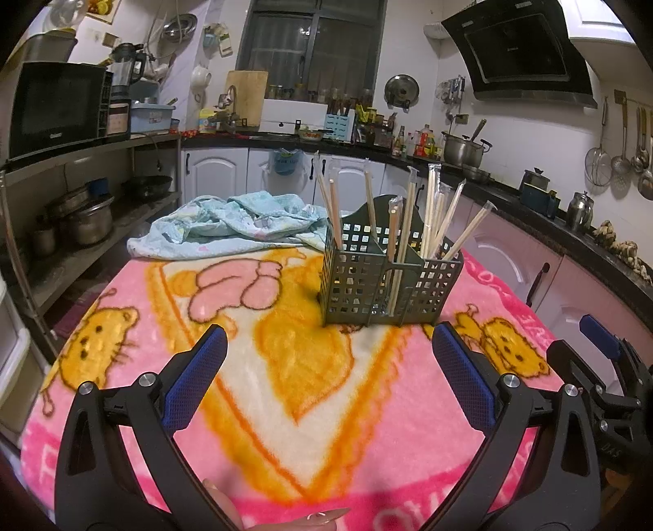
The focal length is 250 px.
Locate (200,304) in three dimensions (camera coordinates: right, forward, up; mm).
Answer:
(-172, 311, -62)

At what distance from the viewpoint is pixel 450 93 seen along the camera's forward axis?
1.451 m

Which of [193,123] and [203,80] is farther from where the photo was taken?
[193,123]

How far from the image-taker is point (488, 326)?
0.349m

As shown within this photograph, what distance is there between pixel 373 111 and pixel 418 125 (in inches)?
17.03

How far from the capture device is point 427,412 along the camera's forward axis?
21.1 centimetres

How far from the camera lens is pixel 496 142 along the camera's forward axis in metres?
1.136

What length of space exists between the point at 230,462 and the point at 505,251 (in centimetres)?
75.2

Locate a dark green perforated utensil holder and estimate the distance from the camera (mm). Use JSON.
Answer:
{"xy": [390, 282], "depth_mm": 309}

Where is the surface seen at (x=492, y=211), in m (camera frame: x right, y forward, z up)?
(0.504, 0.634, 0.146)

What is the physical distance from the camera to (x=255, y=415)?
192mm

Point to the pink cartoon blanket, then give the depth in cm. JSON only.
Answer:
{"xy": [286, 368], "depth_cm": 24.8}

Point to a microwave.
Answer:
(57, 108)

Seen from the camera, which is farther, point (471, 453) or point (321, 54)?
point (321, 54)

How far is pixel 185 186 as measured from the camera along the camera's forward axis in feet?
4.316

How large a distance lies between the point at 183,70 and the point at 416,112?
1.852 m

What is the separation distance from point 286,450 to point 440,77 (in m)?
2.435

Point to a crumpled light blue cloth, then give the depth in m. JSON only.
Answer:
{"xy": [229, 223], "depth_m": 0.480}

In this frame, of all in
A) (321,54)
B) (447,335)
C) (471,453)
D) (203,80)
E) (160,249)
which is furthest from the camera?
(321,54)

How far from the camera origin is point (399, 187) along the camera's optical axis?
4.203ft

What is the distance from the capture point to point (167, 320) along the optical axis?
27.1 centimetres
